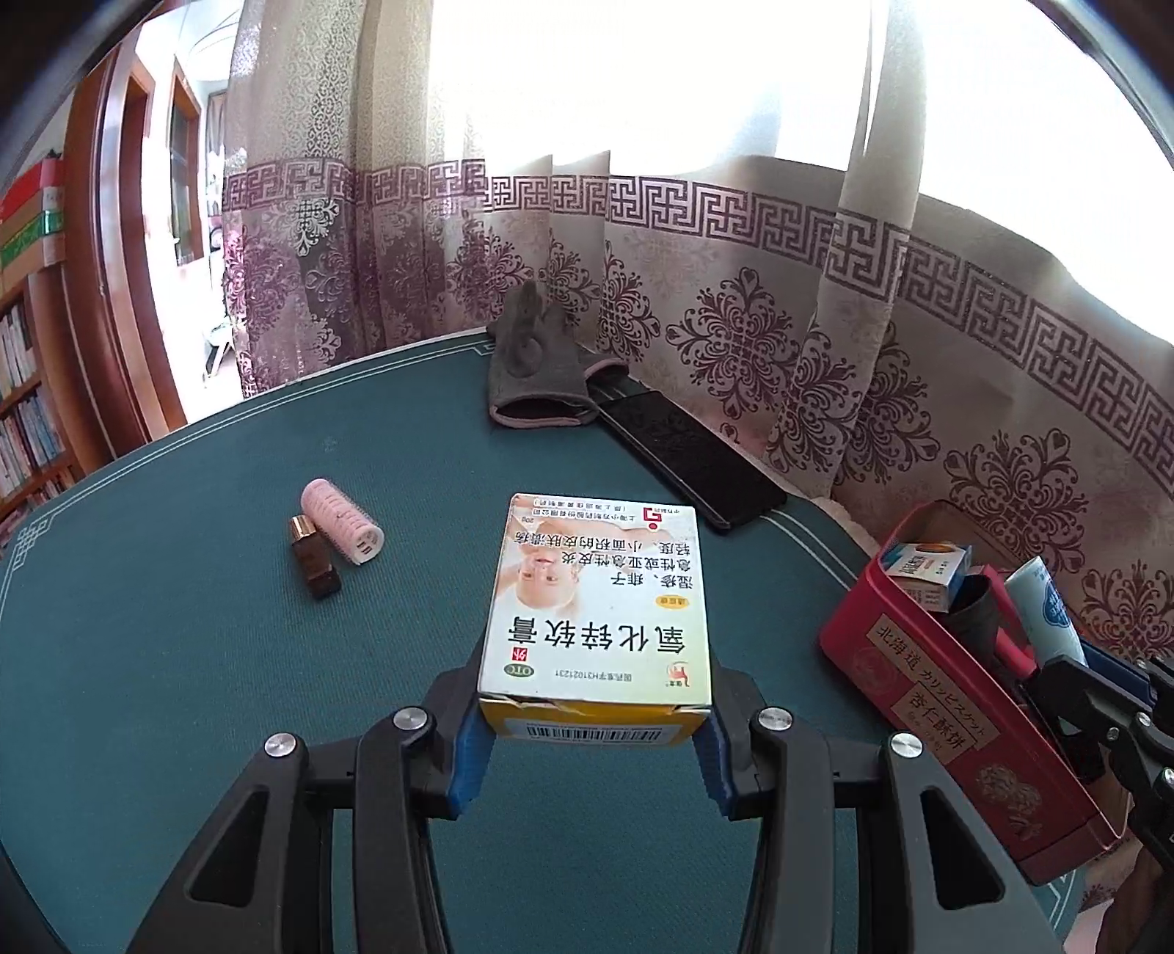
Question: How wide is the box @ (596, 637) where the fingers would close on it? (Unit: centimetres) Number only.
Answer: 4.4

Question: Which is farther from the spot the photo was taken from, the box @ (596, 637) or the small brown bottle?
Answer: small brown bottle

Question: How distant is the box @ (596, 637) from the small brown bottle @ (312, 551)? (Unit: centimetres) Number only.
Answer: 21.7

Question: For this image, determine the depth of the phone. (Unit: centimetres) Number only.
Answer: 33.8

